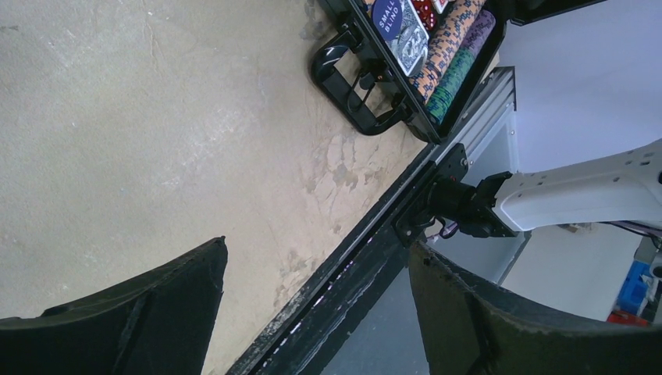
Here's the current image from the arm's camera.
depth to pixel (589, 100):
58.1 cm
depth of pixel (205, 30):
27.3 cm
camera depth of pixel (236, 145):
32.1 cm
further back: pixel (450, 276) or pixel (621, 294):
pixel (621, 294)
pixel (144, 276) vs pixel (532, 257) nearer:
pixel (144, 276)
